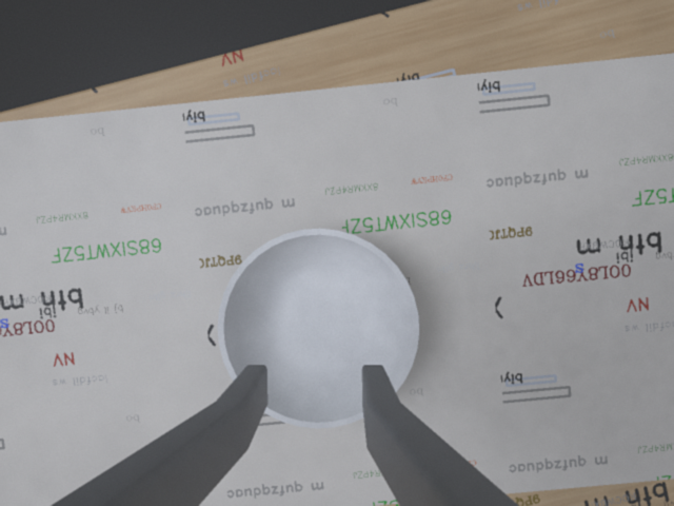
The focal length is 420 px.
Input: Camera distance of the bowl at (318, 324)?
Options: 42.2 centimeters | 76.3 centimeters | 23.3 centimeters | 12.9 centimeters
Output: 23.3 centimeters
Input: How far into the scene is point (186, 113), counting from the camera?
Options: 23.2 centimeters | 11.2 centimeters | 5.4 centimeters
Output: 23.2 centimeters
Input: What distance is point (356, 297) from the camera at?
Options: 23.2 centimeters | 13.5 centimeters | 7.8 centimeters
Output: 23.2 centimeters
